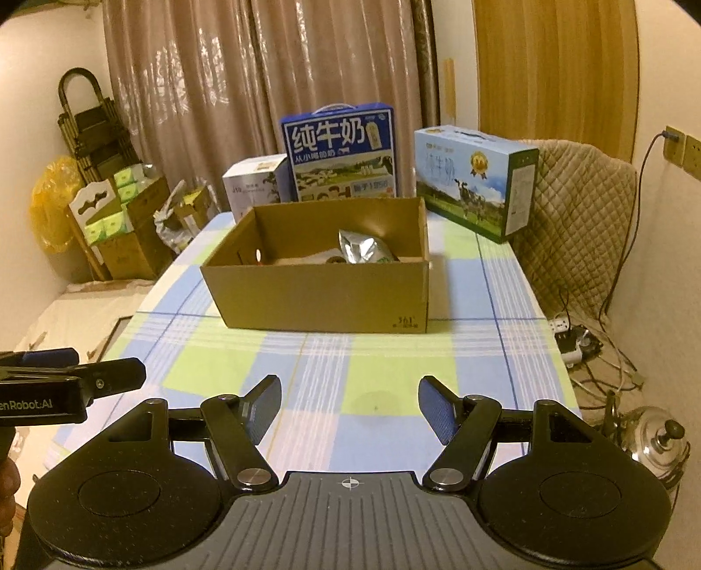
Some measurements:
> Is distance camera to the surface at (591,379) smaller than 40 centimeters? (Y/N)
N
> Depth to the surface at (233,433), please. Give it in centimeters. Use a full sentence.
From the lens, the surface at (233,433) is about 7 centimeters away.
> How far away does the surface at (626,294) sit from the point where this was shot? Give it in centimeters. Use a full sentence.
Looking through the camera, the surface at (626,294) is about 74 centimeters away.
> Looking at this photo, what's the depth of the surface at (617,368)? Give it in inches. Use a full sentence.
The distance between the lens and the surface at (617,368) is 27 inches.
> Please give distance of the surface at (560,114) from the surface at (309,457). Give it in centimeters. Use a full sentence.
In the real scene, the surface at (560,114) and the surface at (309,457) are separated by 92 centimeters, point to point.
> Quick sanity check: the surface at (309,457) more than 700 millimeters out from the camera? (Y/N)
N
